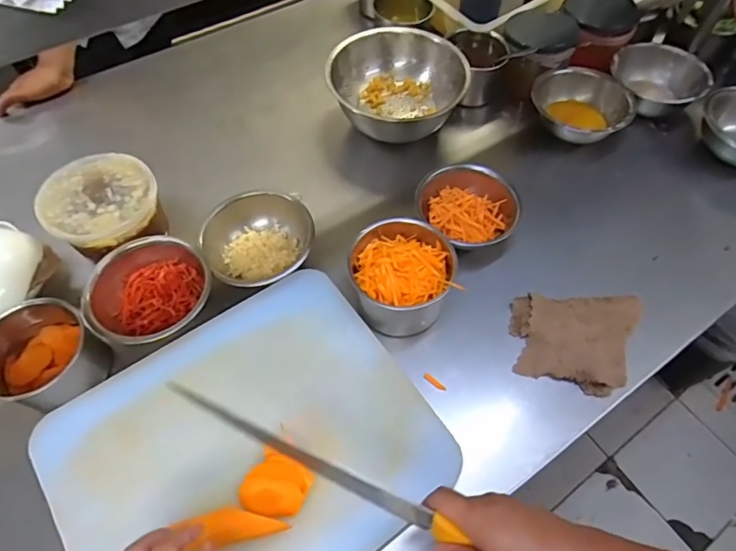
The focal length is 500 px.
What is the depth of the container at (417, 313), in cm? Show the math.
Edge pixels: (402, 217), (402, 337)
True size ≈ 16.2 cm
Apparent size = 337 - 217 = 120 px
Distance from the camera = focal length · true size / apparent size = 500 · 16.2 / 120 = 67.5 cm
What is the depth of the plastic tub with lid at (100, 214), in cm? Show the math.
Edge pixels: (38, 222), (154, 175)
True size ≈ 18.4 cm
Apparent size = √((154 - 38)² + (222 - 175)²) = 125 px
Distance from the camera = focal length · true size / apparent size = 500 · 18.4 / 125 = 73.6 cm
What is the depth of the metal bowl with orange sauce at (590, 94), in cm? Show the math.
Edge pixels: (531, 101), (634, 101)
True size ≈ 18.3 cm
Apparent size = 634 - 531 = 103 px
Distance from the camera = focal length · true size / apparent size = 500 · 18.3 / 103 = 88.8 cm
